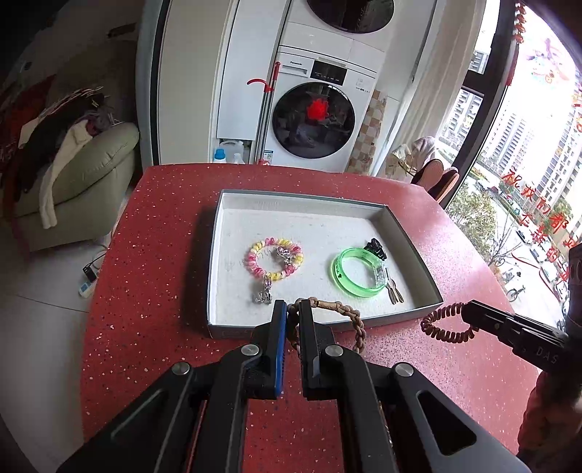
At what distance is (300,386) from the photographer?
18.7 centimetres

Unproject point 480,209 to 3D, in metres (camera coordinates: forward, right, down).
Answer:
(3.441, 3.917, -0.827)

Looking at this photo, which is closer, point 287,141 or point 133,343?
point 133,343

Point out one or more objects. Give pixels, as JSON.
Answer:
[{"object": "braided bracelet", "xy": [349, 317]}]

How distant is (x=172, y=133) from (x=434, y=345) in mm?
1145

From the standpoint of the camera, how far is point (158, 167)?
389 mm

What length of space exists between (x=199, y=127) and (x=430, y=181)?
3.626 feet

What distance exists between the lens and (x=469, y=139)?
865 mm

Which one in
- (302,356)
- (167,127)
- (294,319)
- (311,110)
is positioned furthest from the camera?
(311,110)

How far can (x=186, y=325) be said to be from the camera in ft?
0.669

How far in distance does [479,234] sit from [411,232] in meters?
4.607

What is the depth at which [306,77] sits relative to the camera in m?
0.947

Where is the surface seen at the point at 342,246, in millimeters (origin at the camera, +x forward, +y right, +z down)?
(330, 72, -4)

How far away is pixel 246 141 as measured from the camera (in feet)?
4.033

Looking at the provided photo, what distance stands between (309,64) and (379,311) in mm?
1228

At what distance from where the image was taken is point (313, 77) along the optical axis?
950mm

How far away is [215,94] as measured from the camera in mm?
752

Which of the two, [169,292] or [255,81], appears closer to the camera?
[169,292]
